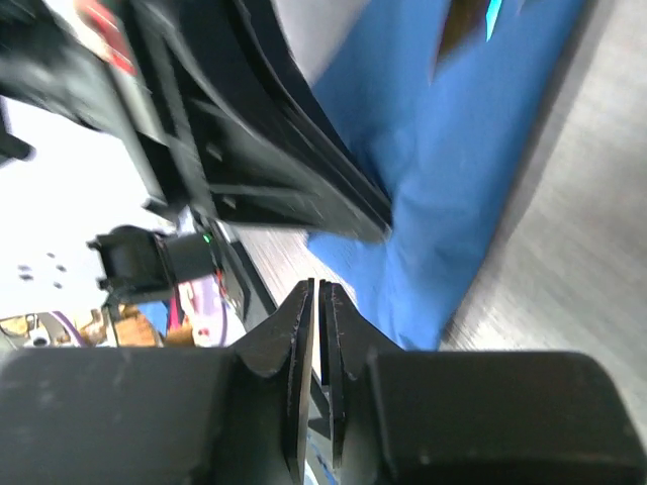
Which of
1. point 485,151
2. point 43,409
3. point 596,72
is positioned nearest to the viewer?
point 43,409

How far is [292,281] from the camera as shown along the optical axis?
0.327m

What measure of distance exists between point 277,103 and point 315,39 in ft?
0.238

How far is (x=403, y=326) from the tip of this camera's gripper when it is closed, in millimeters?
61

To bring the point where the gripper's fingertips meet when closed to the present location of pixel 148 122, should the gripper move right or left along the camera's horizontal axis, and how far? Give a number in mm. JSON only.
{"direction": "left", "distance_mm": 61}

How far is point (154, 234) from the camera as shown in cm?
47.6

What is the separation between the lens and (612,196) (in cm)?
10.2

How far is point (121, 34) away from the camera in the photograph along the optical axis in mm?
114

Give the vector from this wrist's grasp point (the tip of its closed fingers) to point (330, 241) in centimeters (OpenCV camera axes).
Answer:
(0.6, -1.8, 7.6)

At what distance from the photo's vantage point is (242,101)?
136 millimetres

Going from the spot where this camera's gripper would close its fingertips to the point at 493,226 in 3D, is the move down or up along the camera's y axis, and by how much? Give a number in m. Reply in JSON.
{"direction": "up", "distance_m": 0.023}

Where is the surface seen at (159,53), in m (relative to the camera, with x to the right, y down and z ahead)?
(-0.052, -0.059, 0.123)

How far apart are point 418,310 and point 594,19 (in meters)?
0.119

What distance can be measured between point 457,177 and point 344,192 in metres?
0.046

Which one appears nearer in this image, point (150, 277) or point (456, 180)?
point (456, 180)

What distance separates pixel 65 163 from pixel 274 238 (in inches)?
20.68

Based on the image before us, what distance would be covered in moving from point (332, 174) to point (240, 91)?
47mm

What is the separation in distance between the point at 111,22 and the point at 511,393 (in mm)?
133

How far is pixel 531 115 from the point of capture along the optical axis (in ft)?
0.371

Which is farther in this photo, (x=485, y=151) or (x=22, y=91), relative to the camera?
(x=22, y=91)

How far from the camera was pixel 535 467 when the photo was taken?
0.029m

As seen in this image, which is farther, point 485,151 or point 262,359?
point 485,151

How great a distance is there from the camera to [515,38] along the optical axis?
0.111 m

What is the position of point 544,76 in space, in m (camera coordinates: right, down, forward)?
(0.060, -0.045, 0.106)

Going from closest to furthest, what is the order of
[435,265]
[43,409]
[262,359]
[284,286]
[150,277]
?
1. [43,409]
2. [262,359]
3. [435,265]
4. [284,286]
5. [150,277]

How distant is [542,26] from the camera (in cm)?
10.3

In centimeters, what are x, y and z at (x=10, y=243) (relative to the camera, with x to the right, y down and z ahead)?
(-30.8, 0.1, 38.3)
